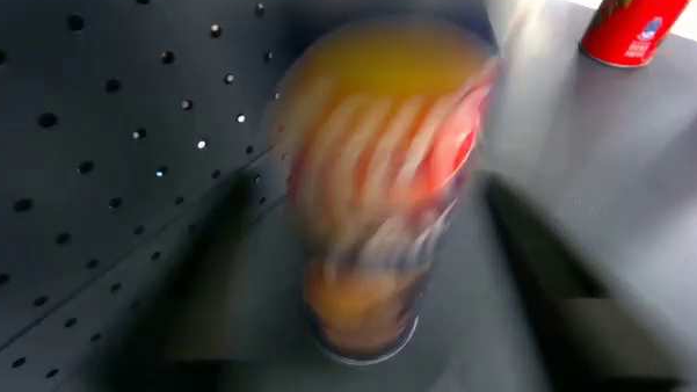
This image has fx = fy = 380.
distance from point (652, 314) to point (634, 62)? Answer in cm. ~27.4 centimeters
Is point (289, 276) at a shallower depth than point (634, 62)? yes
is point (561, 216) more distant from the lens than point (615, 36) no
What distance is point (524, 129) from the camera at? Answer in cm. ~33.5 centimeters
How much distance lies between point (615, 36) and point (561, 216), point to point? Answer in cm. ~21.6 centimeters
